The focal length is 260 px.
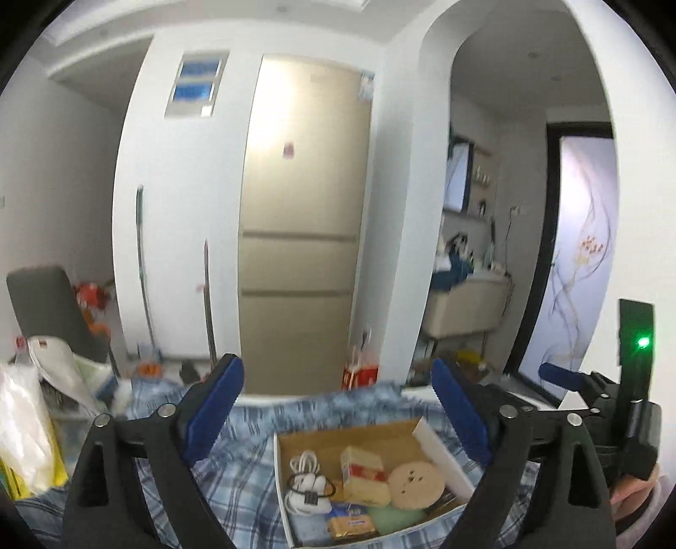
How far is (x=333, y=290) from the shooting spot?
3.812ft

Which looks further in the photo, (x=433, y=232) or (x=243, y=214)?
(x=433, y=232)

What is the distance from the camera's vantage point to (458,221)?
6.047 ft

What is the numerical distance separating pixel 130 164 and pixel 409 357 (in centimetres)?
213.7

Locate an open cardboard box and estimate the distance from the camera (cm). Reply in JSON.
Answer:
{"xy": [351, 433], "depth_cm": 34.9}

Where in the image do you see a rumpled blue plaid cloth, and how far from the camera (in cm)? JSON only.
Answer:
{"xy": [236, 477], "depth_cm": 25.7}

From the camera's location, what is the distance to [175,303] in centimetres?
141.5

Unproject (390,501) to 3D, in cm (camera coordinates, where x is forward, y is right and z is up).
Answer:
(24.7, 6.9, -28.4)

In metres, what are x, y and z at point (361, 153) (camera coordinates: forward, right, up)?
(1.016, 0.100, 0.564)

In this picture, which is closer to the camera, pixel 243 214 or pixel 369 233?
pixel 243 214

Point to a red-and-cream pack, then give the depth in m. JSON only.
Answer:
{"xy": [363, 475], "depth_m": 0.263}

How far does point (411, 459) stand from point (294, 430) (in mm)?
191

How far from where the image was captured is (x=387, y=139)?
4.500 feet

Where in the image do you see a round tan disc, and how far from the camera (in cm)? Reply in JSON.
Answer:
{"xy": [415, 484], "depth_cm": 25.5}

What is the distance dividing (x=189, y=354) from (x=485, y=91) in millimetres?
3035

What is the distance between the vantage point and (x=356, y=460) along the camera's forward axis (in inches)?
11.30

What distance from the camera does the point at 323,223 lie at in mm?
1063

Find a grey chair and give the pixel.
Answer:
(45, 303)

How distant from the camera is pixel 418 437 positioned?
0.368m

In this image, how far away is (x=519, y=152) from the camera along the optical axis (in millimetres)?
1588

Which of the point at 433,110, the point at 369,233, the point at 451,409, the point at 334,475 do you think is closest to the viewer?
the point at 451,409

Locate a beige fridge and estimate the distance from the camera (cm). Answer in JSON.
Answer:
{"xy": [295, 253], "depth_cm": 106.6}

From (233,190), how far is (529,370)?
2486 mm
